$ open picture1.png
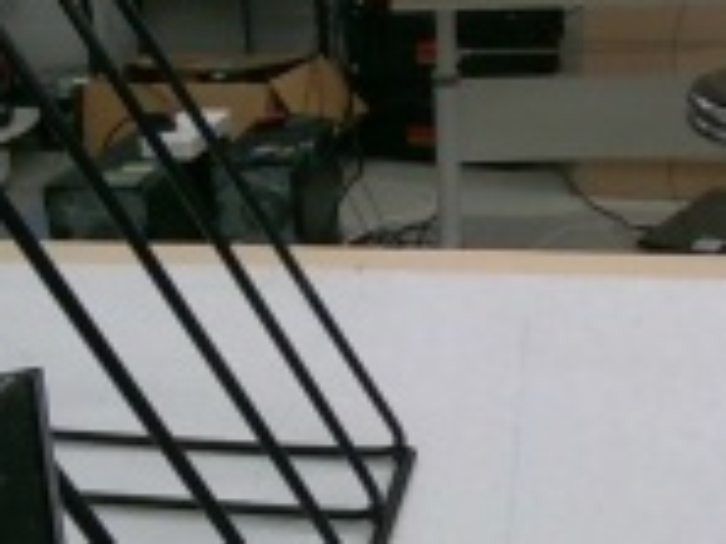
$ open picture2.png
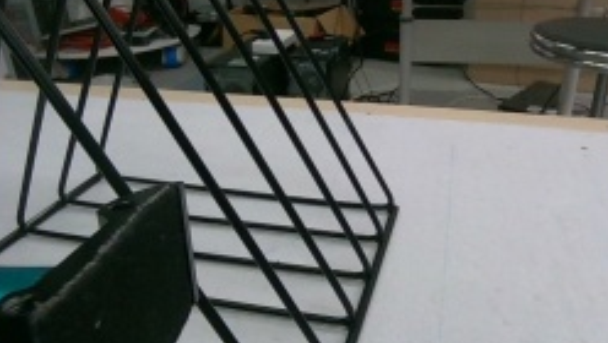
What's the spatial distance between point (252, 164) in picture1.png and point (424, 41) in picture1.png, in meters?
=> 1.18 meters
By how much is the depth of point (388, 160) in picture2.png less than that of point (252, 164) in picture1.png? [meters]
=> 1.46 meters
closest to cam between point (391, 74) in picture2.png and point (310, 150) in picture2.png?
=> point (310, 150) in picture2.png
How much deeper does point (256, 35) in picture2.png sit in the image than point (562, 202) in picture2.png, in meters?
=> 1.58 meters
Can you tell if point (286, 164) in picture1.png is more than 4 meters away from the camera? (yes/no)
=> no
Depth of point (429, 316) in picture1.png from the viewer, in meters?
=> 0.40 meters
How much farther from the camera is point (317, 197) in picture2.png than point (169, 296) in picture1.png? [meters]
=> 0.09 meters
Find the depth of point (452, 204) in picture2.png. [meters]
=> 0.30 meters
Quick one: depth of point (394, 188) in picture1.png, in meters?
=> 2.79 meters
